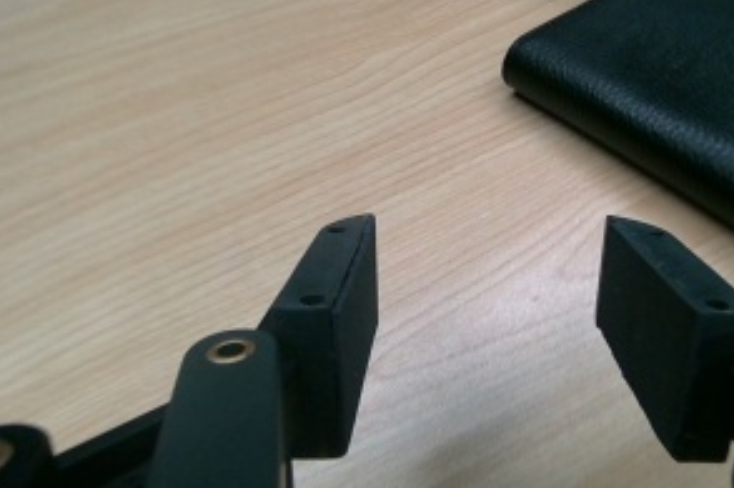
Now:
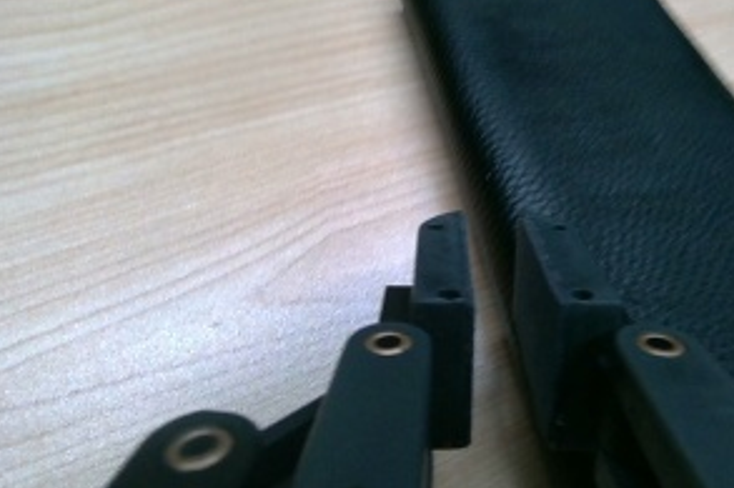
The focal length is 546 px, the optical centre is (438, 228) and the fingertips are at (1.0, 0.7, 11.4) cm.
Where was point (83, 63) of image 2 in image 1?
[371, 123]
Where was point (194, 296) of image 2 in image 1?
[512, 280]
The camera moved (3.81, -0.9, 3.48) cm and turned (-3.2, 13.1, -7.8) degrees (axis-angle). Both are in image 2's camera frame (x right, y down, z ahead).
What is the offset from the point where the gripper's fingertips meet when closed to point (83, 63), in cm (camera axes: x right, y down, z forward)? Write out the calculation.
Same point in image 1: (371, 123)
Lens distortion: small
Without the rotation = (371, 123) rotated by (3.2, -13.1, 7.8) degrees = (255, 67)
Parallax in x = 255 - 83 = 172 px
Pixels from centre = 255 - 438 = -183 px
Depth = (focal length * move right - pixels from centre * move ahead) / parallax = (546 * 3.81 - (-183) * 3.48) / 172 = (2080.26 - (-636.84)) / 172 = 2717.1 / 172 = 15.8 cm
Right of the camera = (x - centre x) * depth / focal length = (83 - 438) * 15.8 / 546 = -10.3 cm
Down from the camera = (y - centre y) * depth / focal length = (63 - 228) * 15.8 / 546 = -4.8 cm
From the fingertips = (right, down, depth) - fingertips = (-10.3, -4.8, 15.8) - (1.0, 0.7, 11.4) = (-11.3, -5.5, 4.4) cm
Would the fingertips close on that exact spot? no
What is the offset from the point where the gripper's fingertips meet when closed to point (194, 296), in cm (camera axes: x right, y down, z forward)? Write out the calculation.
Same point in image 1: (512, 280)
Lens distortion: small
Without the rotation = (512, 280) rotated by (3.2, -13.1, 7.8) degrees = (381, 250)
Parallax in x = 381 - 194 = 187 px
Pixels from centre = 381 - 438 = -57 px
Depth = (focal length * move right - pixels from centre * move ahead) / parallax = (546 * 3.81 - (-57) * 3.48) / 187 = (2080.26 - (-198.36)) / 187 = 2278.62 / 187 = 12.2 cm
Right of the camera = (x - centre x) * depth / focal length = (194 - 438) * 12.2 / 546 = -5.5 cm
Down from the camera = (y - centre y) * depth / focal length = (296 - 228) * 12.2 / 546 = 1.5 cm
From the fingertips = (right, down, depth) - fingertips = (-5.5, 1.5, 12.2) - (1.0, 0.7, 11.4) = (-6.5, 0.8, 0.8) cm
Would the fingertips close on that exact spot? no
